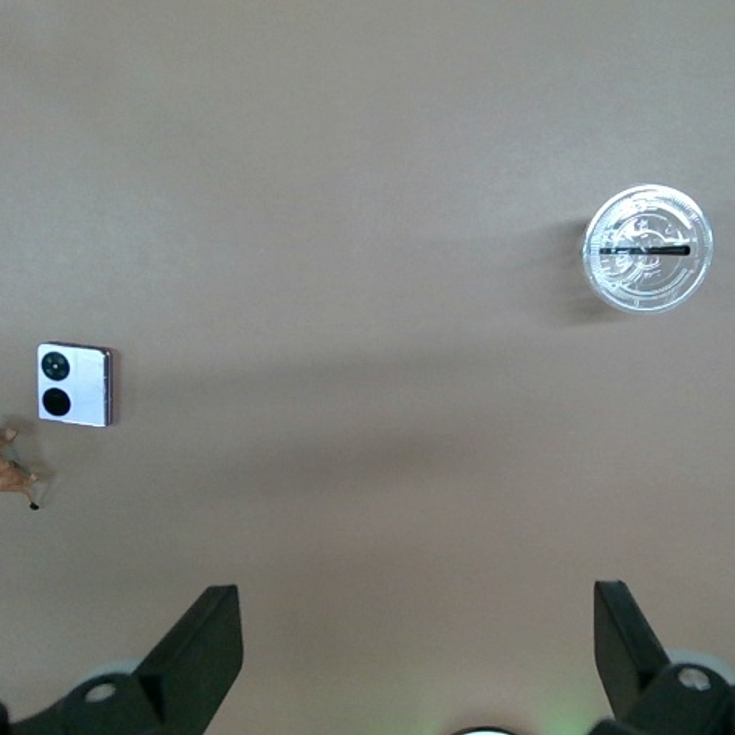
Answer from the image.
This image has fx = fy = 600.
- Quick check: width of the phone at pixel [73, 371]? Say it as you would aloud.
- eight centimetres
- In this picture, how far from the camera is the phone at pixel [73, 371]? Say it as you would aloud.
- sixty-three centimetres
